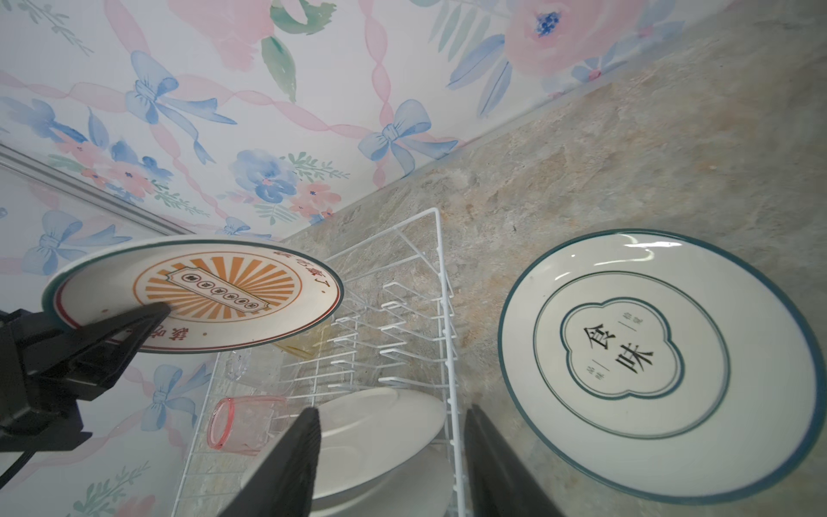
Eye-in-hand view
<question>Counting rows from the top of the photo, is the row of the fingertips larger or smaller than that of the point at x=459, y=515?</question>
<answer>smaller</answer>
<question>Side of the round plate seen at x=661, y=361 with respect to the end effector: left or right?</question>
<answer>right</answer>
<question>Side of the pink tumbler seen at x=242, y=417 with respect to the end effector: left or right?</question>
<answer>left</answer>
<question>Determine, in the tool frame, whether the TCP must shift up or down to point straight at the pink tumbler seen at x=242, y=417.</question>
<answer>down</answer>
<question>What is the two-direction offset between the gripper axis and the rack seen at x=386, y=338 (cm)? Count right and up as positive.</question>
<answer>(-0.5, -20.6)</answer>
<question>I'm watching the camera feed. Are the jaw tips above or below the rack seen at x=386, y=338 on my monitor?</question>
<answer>below</answer>
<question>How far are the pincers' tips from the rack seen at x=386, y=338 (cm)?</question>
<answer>34.3</answer>
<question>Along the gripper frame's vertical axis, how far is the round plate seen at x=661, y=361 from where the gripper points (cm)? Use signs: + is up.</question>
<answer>-8.9</answer>
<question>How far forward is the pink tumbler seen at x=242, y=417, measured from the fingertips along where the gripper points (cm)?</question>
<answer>22.0</answer>
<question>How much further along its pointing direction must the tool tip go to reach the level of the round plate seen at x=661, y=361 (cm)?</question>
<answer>11.1</answer>
